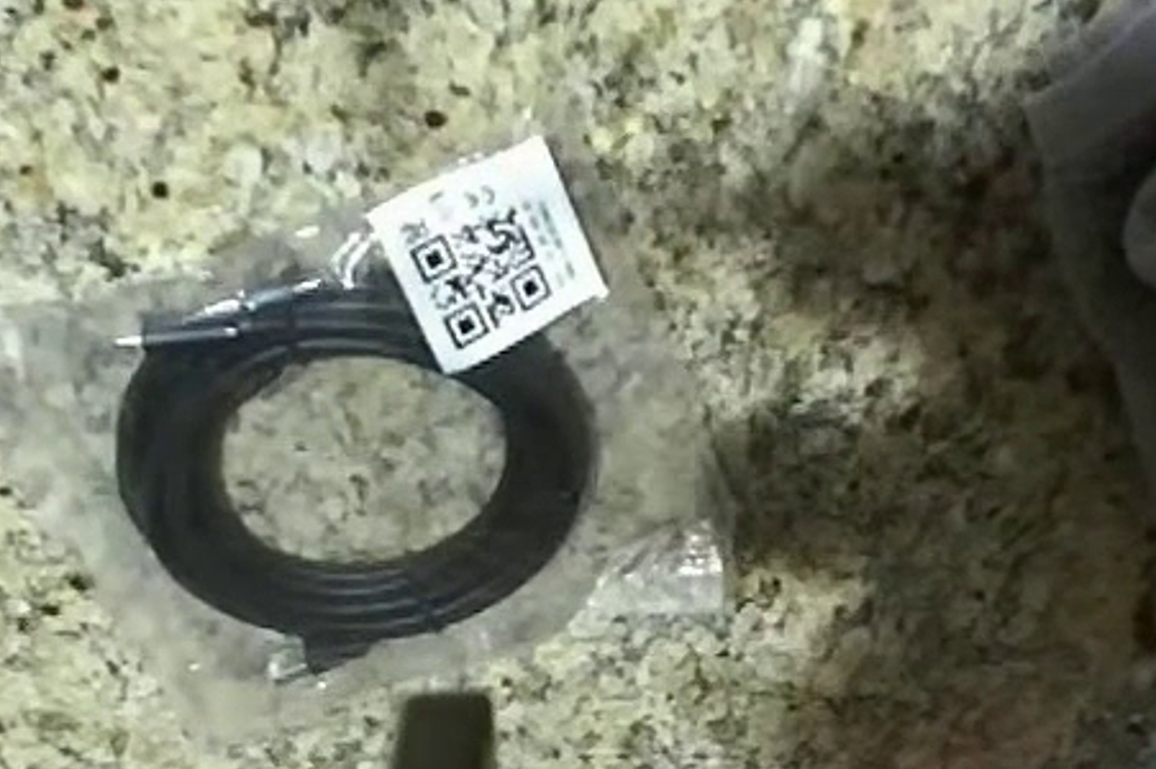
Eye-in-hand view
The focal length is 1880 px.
(1) Can I get the width of the small white label seen at x=478, y=234 in cm?
Solution: About 4.9 centimeters.
